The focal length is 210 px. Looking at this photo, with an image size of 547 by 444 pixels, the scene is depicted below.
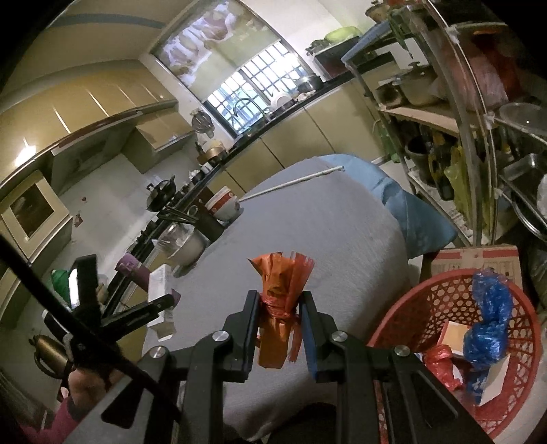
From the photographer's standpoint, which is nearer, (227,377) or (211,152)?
(227,377)

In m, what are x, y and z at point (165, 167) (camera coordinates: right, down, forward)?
(-1.185, -0.785, 1.918)

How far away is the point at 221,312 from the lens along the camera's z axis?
400mm

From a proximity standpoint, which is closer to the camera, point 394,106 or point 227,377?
point 227,377

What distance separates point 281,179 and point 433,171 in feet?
2.016

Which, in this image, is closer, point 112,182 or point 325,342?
point 325,342

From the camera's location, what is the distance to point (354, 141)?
1.455m

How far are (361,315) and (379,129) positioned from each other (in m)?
1.605

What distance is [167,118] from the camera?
171.3 centimetres

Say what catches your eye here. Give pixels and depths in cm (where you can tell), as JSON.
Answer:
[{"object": "knotted orange plastic bag", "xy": [279, 301], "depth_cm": 10.7}, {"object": "red mesh basket", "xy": [451, 301]}, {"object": "blue plastic bag", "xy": [489, 328]}, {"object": "white box", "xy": [158, 283]}]

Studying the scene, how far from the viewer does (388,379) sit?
0.056m

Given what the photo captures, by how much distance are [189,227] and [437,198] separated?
3.409 feet

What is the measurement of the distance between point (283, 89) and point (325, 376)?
2.530m

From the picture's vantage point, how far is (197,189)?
1369 millimetres

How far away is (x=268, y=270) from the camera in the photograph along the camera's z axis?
0.361ft

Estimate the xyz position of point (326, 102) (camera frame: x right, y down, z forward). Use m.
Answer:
(0.370, -1.035, 1.297)

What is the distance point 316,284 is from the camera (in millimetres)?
290

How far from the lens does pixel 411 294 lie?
0.230 metres
